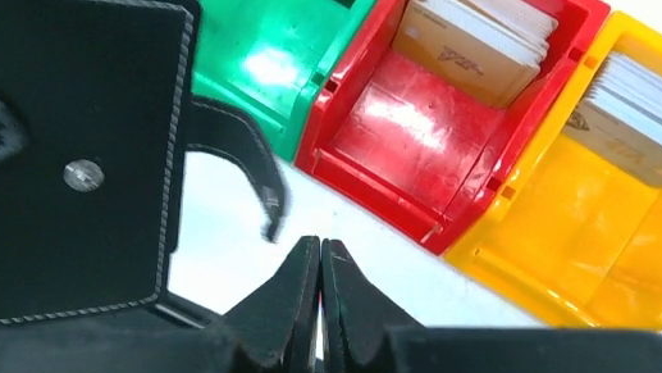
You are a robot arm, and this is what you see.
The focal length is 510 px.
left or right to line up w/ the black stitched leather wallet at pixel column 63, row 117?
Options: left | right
left

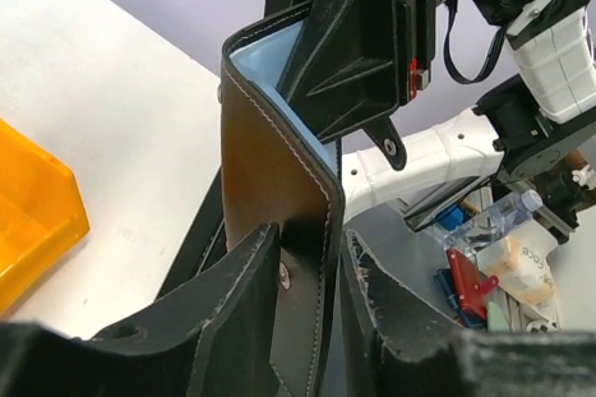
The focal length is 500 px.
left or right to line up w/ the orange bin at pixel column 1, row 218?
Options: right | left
left

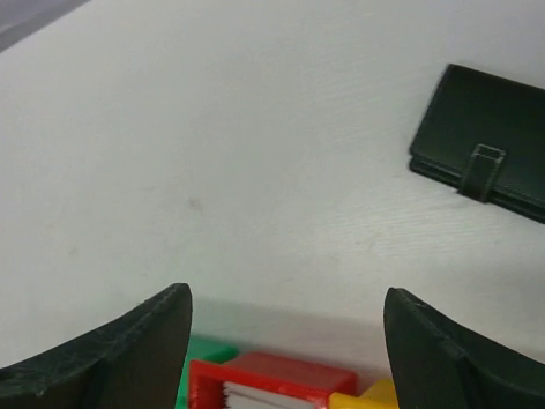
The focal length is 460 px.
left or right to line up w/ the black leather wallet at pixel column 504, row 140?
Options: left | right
right

